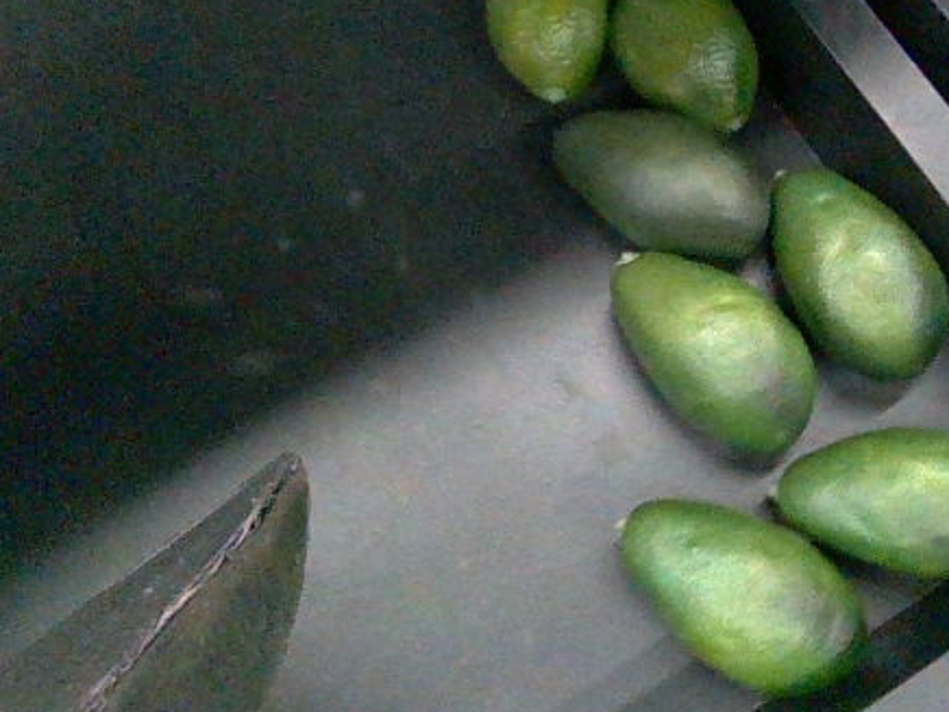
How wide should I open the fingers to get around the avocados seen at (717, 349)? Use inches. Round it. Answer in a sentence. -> Width-wise, the avocados seen at (717, 349) comes in at 2 in.
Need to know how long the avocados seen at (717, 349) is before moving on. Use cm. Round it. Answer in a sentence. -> The length of the avocados seen at (717, 349) is about 10 cm.
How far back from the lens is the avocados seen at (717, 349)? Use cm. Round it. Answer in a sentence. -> The avocados seen at (717, 349) sits 33 cm from the camera.
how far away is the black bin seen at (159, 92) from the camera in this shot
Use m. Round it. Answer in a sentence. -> From the viewpoint of this photo, the black bin seen at (159, 92) is 0.42 m away.
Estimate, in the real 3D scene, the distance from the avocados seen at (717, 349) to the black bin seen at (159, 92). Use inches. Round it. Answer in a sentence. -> distance from the avocados seen at (717, 349) to the black bin seen at (159, 92) is roughly 12 in
